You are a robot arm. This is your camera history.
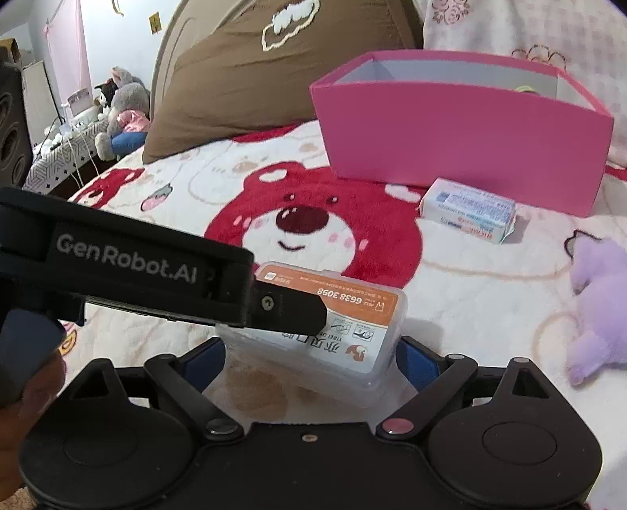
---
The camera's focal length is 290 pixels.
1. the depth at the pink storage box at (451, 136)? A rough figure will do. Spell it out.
nine inches
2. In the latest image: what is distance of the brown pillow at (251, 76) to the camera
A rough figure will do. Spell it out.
nineteen inches
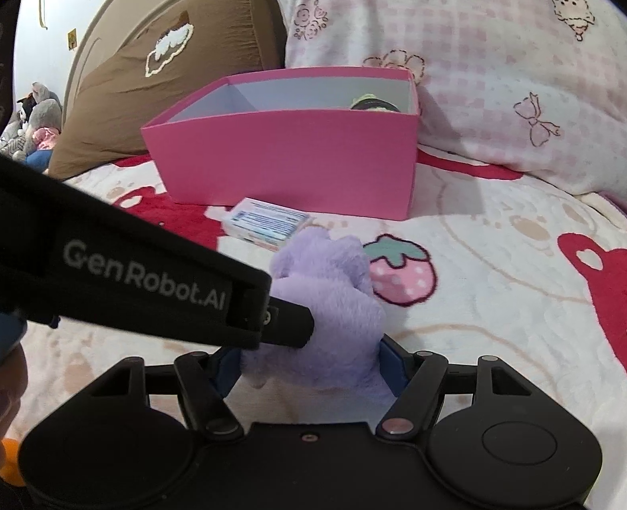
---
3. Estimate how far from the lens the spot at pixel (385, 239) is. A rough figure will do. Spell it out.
ten inches
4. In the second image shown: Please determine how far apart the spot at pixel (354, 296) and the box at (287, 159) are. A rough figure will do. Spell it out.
seven inches
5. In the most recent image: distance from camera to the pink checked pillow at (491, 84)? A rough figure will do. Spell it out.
twelve inches
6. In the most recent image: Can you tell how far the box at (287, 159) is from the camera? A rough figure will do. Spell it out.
ten inches
